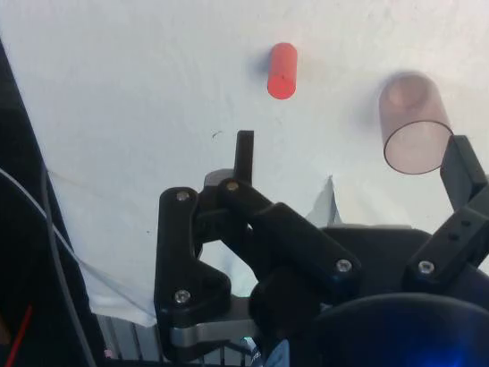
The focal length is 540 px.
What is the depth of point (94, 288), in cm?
89.5
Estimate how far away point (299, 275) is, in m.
0.144
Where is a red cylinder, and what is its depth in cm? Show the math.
Position in the image: (282, 72)
Opposite edges: (268, 71), (296, 72)
Size in the image = sqrt((296 - 268)^2 + (72 - 71)^2) = 28 px
Real size ≈ 2.7 cm
Depth = focal length * real size / size in the image = 540 * 2.7 / 28 = 52.1 cm
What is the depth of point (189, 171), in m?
0.701
